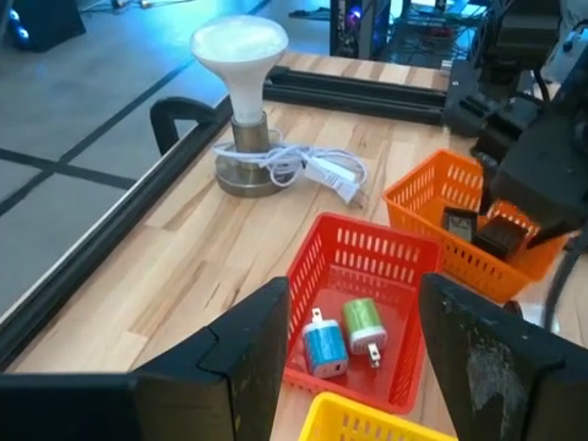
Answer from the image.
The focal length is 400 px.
<question>The red basket near x=361, y=259 right of the gripper?
A) No
B) Yes</question>
<answer>B</answer>
<question>How far does the TCP still need to travel forward to reach the level of the red basket near x=361, y=259?
A) 15 centimeters
B) 10 centimeters
C) 6 centimeters
D) 24 centimeters</question>
<answer>D</answer>
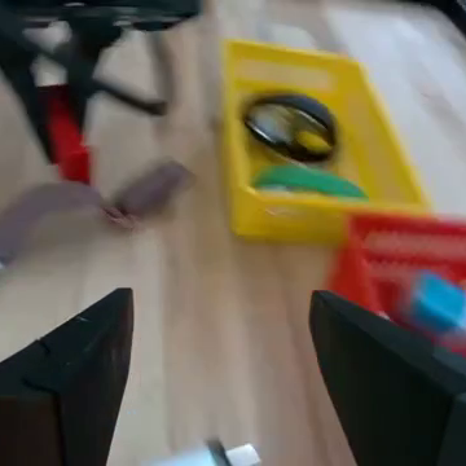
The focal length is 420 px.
<question>The yellow basket near x=264, y=69 right of the gripper?
A) Yes
B) No</question>
<answer>A</answer>
<question>How far does the TCP still need to travel forward to reach the level of the yellow basket near x=264, y=69?
A) 7 centimeters
B) 25 centimeters
C) 13 centimeters
D) 4 centimeters</question>
<answer>B</answer>
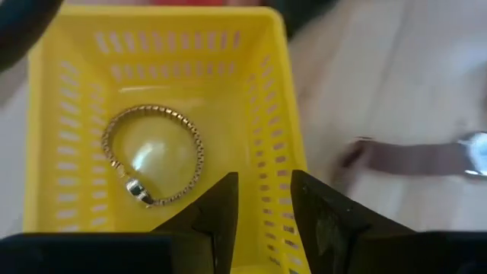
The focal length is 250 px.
<question>The yellow basket near x=200, y=56 right of the gripper?
A) No
B) Yes</question>
<answer>A</answer>
<question>How far does the TCP still need to travel forward to reach the level of the yellow basket near x=200, y=56?
A) 6 centimeters
B) 2 centimeters
C) 3 centimeters
D) 1 centimeter</question>
<answer>A</answer>
